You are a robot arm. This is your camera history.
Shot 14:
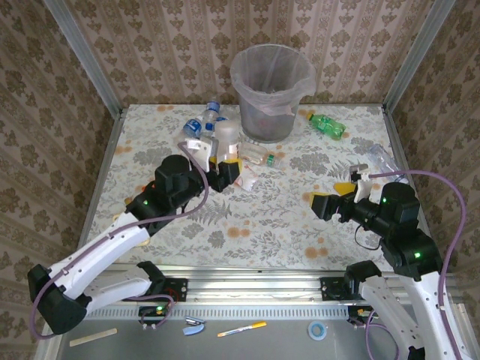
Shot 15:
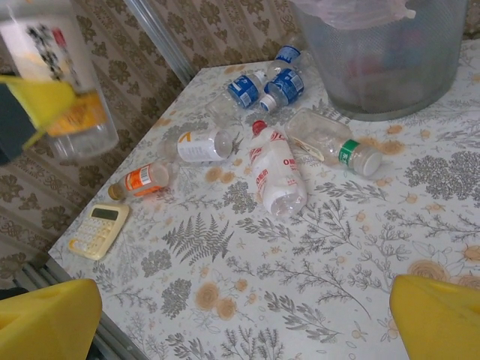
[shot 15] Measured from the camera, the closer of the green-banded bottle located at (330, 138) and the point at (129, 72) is the green-banded bottle located at (330, 138).
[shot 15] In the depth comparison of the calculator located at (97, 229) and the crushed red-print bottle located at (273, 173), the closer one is the crushed red-print bottle.
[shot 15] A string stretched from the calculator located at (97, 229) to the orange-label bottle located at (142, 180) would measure 6.0 inches.
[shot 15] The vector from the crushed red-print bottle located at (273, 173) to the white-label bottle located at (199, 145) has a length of 7.4 inches.
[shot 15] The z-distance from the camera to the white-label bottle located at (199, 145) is 23.0 inches.
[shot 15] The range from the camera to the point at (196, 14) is 31.5 inches.
